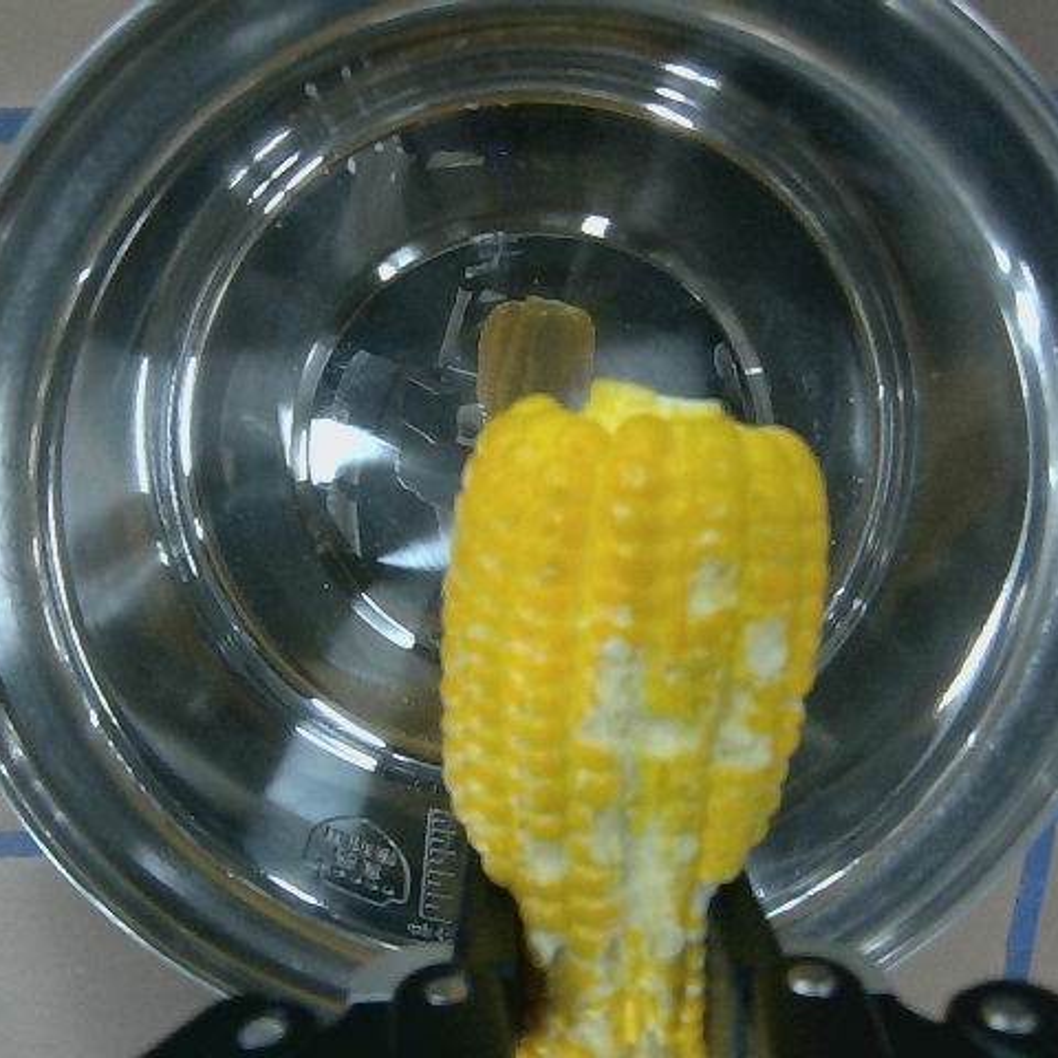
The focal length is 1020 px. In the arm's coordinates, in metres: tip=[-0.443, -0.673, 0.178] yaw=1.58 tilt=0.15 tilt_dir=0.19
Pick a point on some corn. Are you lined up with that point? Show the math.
Corn: at (635, 589)
Spot straight below the gripper: (596, 899)
Error right in the image: about 0.004 m
Error up in the image: about 0.059 m
Image right, in the arm's axes = (cos(yaw), sin(yaw)) = (cos(1.58), sin(1.58)) = (-0.009, 1.000)
Image up, in the arm's axes = (-sin(yaw), cos(yaw)) = (-1.000, -0.009)
Move = error right * image right + error up * image up = 0.004 * (-0.009, 1.000) + 0.059 * (-1.000, -0.009) = (-0.059, 0.003) m
Goal = tip + move = (-0.443, -0.673) + (-0.059, 0.003) = (-0.502, -0.670) m
Distance to move = sqrt((-0.059)^2 + 0.003^2) = 0.059 m
Lined up (within 0.02 m)? 0.059 >= 0.02, so no
